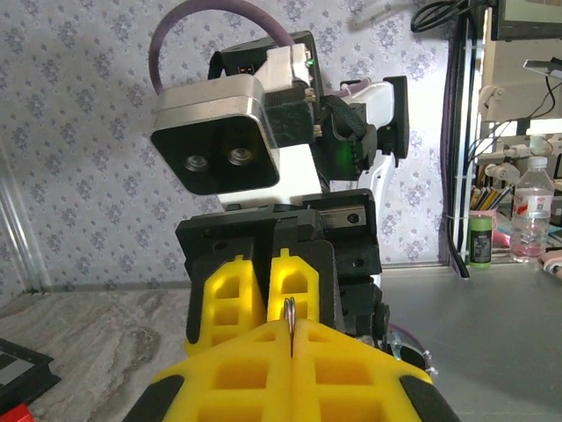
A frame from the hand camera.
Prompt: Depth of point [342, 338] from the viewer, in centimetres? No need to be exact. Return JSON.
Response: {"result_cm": 8}

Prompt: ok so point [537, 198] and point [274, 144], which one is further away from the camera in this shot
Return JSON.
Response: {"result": "point [537, 198]"}

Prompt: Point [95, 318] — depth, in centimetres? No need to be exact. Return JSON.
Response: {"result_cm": 69}

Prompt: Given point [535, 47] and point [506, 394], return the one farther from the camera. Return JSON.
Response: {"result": "point [535, 47]"}

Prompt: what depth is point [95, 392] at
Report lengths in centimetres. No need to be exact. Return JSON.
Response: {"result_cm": 50}

